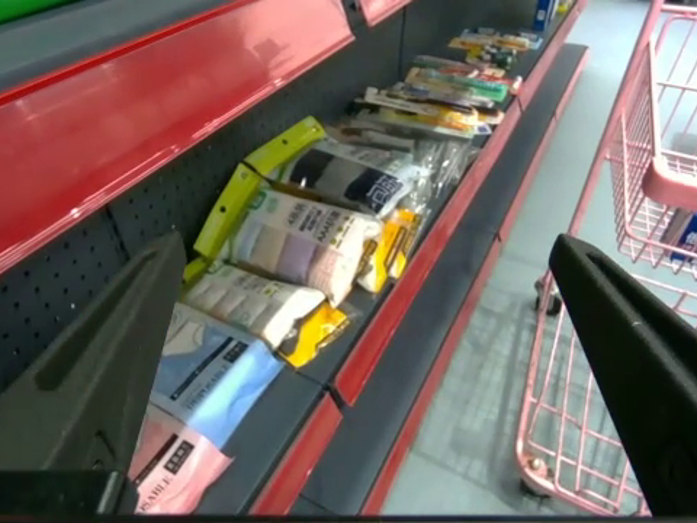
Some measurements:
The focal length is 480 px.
[request] the point at (x=498, y=281) further than 200cm from cam
(yes/no)
[reply] No.
[request] the point at (x=324, y=170) further than 30cm from cam
(yes/no)
[reply] Yes.
[request] the point at (x=504, y=349) further than 300cm from cam
(yes/no)
[reply] No.
